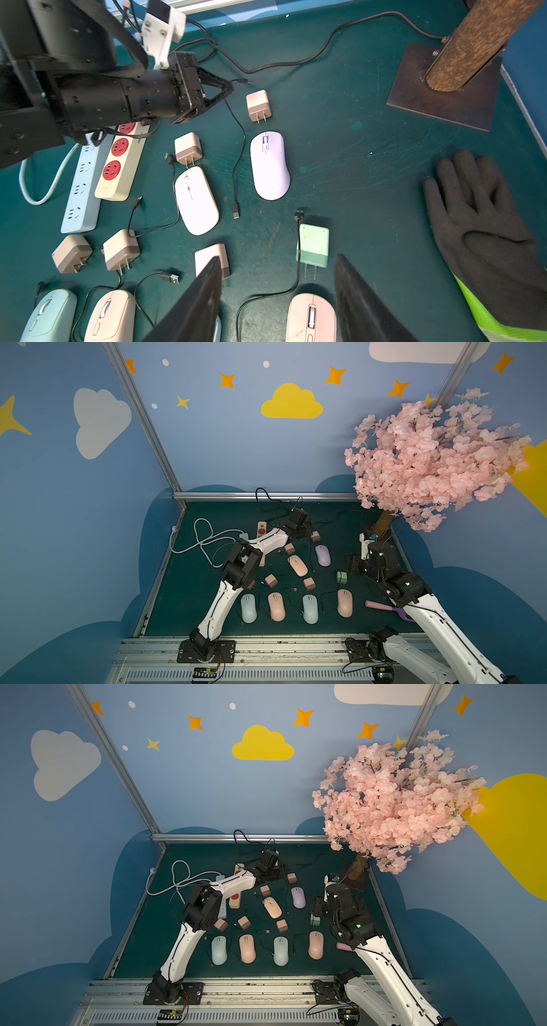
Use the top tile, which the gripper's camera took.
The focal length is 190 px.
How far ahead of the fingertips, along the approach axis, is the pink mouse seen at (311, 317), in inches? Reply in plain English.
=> In the pointing direction, the distance still to close between the jaws and the pink mouse seen at (311, 317) is 2.7 in.
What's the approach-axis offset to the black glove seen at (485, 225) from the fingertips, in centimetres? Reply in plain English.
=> For the fingertips to be even with the black glove seen at (485, 225), the arm must advance 12.1 cm.
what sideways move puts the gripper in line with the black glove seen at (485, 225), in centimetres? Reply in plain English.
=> The left/right displacement of the black glove seen at (485, 225) relative to the tool tip is 26.4 cm to the right.
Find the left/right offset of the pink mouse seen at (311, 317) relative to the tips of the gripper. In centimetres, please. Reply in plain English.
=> The side offset from the fingertips to the pink mouse seen at (311, 317) works out to 4.6 cm to the right.
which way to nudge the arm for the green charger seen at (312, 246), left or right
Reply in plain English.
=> The lateral correction needed for the green charger seen at (312, 246) is to the right.
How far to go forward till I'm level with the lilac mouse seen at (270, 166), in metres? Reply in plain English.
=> The approach depth from the fingertips to the lilac mouse seen at (270, 166) is about 0.211 m.
